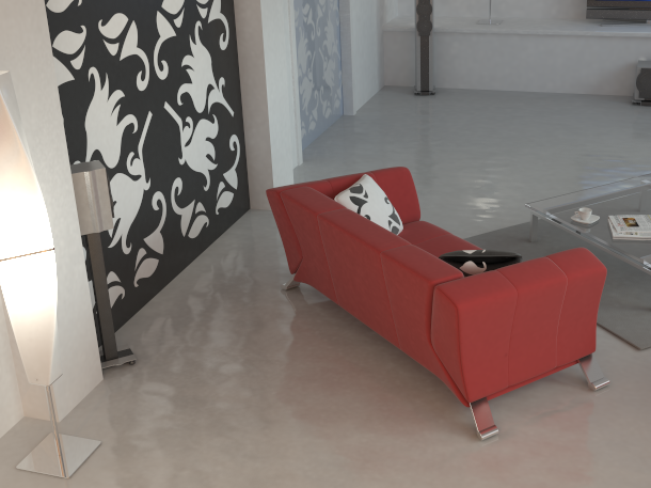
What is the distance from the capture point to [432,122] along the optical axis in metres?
8.92

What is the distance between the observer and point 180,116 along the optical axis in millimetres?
5918

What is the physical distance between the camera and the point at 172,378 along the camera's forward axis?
4948mm

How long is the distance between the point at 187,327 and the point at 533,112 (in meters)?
4.90

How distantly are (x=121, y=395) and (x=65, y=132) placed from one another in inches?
53.3

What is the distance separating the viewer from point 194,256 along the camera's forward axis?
629cm

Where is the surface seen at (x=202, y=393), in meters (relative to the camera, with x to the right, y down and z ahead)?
(-0.62, 0.75, 4.80)

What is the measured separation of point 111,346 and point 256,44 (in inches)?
99.6

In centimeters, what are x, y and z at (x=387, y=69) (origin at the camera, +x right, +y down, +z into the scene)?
(68, -188, 1019)

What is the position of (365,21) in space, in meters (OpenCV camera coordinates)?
(0.40, -2.22, 9.39)

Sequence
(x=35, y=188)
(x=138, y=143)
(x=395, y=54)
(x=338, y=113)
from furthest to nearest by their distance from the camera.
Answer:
(x=395, y=54), (x=338, y=113), (x=138, y=143), (x=35, y=188)

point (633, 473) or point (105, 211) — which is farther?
point (105, 211)

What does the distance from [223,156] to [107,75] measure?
5.18ft

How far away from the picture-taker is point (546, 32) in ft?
30.9

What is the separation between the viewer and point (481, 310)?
4.14 m

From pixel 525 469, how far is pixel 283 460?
107 cm

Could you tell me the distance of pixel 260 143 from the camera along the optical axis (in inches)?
270

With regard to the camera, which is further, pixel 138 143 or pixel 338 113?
pixel 338 113

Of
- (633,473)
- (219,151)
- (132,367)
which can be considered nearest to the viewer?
(633,473)

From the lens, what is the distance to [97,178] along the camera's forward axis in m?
4.65

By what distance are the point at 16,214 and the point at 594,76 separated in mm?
7121

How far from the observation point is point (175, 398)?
15.7 ft
